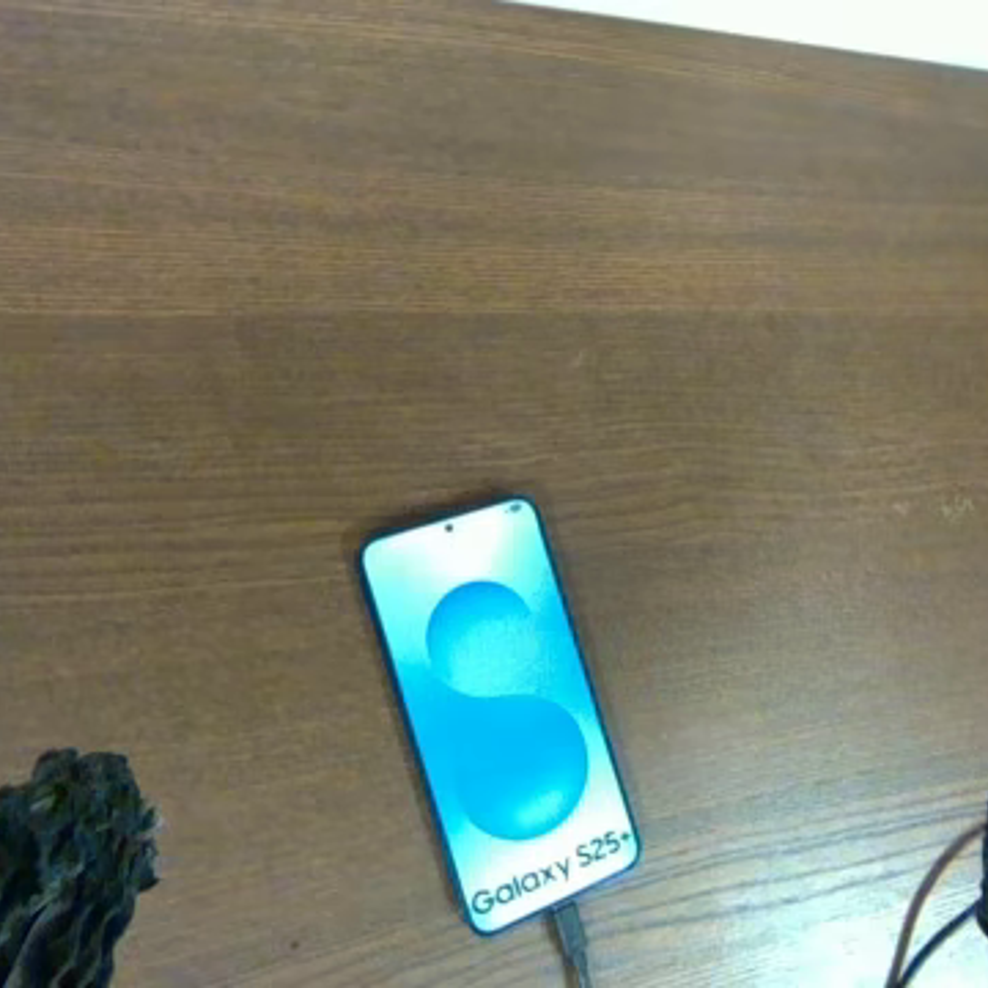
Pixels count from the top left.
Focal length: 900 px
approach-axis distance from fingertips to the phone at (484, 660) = 215 mm
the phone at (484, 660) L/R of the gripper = left
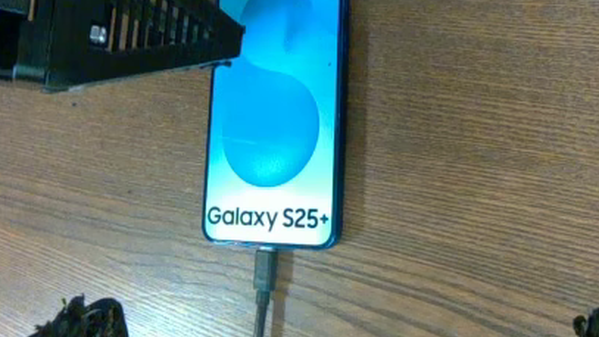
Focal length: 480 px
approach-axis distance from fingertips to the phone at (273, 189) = 125 mm
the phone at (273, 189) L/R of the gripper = left
